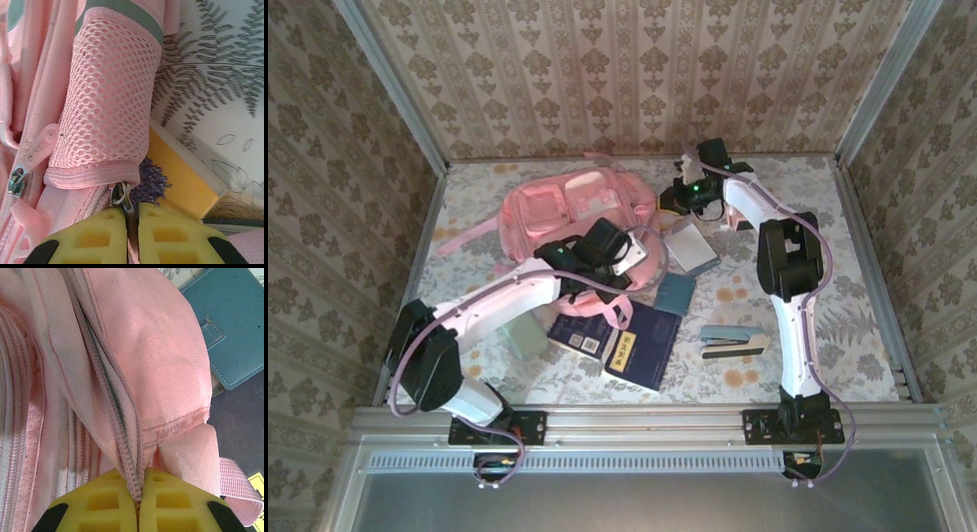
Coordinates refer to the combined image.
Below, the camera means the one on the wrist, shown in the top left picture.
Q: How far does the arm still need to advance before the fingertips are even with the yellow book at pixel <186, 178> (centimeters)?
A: 4.7
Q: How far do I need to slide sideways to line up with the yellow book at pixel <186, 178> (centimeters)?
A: 3.7 right
